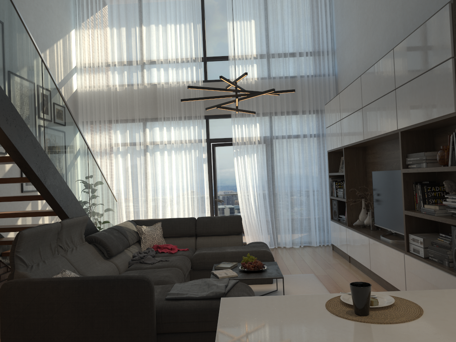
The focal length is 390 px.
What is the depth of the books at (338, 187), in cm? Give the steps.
Edges: (337, 180), (337, 197)
True size ≈ 28.5 cm
Size in pixels = 197 - 180 = 17 px
Distance = focal length × true size / size in pixels = 390 × 28.5 / 17 = 653.8 cm
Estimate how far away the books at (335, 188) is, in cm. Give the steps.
Edges: (342, 178), (342, 198)
True size ≈ 34.3 cm
Size in pixels = 198 - 178 = 20 px
Distance = focal length × true size / size in pixels = 390 × 34.3 / 20 = 668.8 cm
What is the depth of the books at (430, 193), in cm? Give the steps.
Edges: (419, 195), (443, 195)
True size ≈ 21.4 cm
Size in pixels = 443 - 419 = 24 px
Distance = focal length × true size / size in pixels = 390 × 21.4 / 24 = 347.8 cm
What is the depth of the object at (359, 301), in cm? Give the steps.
Edges: (360, 281), (359, 315)
True size ≈ 10.8 cm
Size in pixels = √((360 - 359)² + (315 - 281)²) = 34 px
Distance = focal length × true size / size in pixels = 390 × 10.8 / 34 = 123.9 cm
